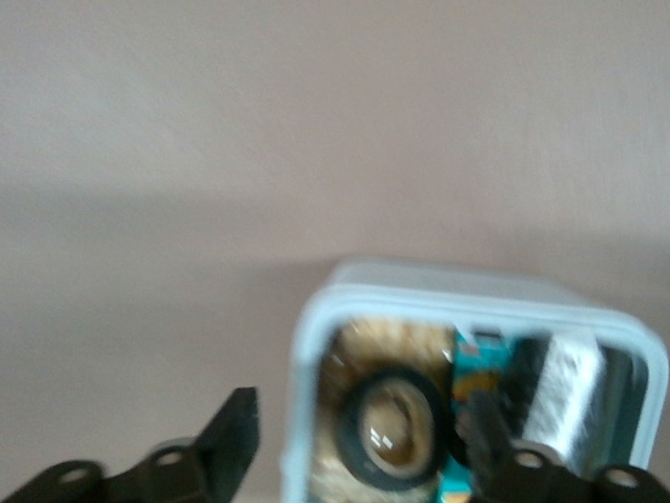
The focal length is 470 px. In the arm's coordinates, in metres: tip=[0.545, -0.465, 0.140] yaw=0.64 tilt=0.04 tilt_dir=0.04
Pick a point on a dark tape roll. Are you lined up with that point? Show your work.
Dark tape roll: at (391, 424)
Going straight down, the gripper lands at: (364, 396)
Offset right in the picture ≈ 0.011 m
Offset up in the picture ≈ -0.013 m
Picture right, in the arm's axes = (cos(yaw), sin(yaw)) = (cos(0.64), sin(0.64)) = (0.802, 0.597)
Picture up, in the arm's axes = (-sin(yaw), cos(yaw)) = (-0.597, 0.802)
Move = offset right × picture right + offset up × picture up = 0.011 × (0.802, 0.597) + (-0.013) × (-0.597, 0.802) = (0.017, -0.004) m
New position = tip + move = (0.545, -0.465) + (0.017, -0.004) = (0.562, -0.469) m
Distance to move = √(0.017² + (-0.004)²) = 0.017 m
Lined up (within 0.02 m)? 0.017 < 0.02, so yes
